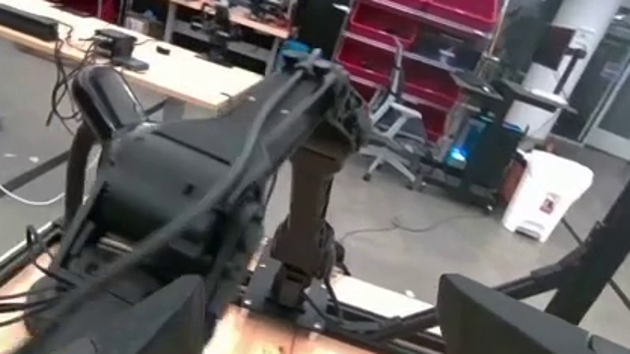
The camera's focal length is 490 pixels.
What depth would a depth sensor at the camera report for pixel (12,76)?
Pixel (12,76) sits about 11.8ft away.

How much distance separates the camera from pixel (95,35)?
I'd say 6.5ft.

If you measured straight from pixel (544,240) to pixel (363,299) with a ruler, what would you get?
11.7ft

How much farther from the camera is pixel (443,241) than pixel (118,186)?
Around 10.3ft, I think.

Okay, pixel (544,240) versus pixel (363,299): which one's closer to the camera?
Pixel (363,299) is closest.

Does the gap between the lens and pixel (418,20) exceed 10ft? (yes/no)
yes

